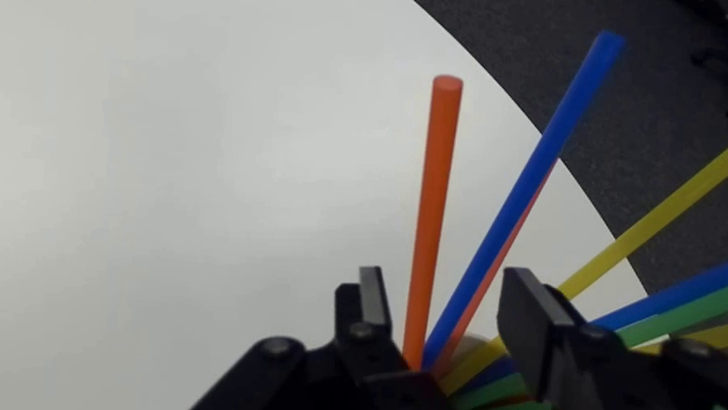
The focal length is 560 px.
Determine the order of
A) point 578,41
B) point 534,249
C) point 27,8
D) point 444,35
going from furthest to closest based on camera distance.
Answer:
point 578,41, point 444,35, point 534,249, point 27,8

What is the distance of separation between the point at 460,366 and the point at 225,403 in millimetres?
183

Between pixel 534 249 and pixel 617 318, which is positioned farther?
pixel 534 249

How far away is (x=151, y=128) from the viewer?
0.367 metres

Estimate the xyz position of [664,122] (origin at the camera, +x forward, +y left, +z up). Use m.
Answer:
(2.342, -1.211, 0.330)

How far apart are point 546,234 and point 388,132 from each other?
0.538 feet

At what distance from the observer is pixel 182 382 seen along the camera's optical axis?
0.958 feet

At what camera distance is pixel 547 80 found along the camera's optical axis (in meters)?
2.115

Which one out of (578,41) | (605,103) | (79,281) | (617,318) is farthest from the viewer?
(578,41)

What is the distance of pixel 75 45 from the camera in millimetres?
374

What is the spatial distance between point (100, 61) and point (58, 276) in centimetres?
16.1

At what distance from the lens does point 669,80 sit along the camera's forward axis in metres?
2.578

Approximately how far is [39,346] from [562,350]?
25.9 centimetres

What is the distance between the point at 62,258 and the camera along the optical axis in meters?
0.297

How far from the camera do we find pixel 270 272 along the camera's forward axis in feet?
1.152

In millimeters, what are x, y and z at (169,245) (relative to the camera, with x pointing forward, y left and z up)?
(330, 118, -24)

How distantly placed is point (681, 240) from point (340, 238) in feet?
6.286

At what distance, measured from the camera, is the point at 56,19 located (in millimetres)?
378

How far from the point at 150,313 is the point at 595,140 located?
199.7cm

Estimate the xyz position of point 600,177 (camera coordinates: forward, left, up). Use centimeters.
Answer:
(193.4, -79.5, 8.9)

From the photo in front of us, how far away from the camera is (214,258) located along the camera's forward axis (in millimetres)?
339

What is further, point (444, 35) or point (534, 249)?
point (444, 35)

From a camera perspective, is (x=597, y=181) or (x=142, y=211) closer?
(x=142, y=211)
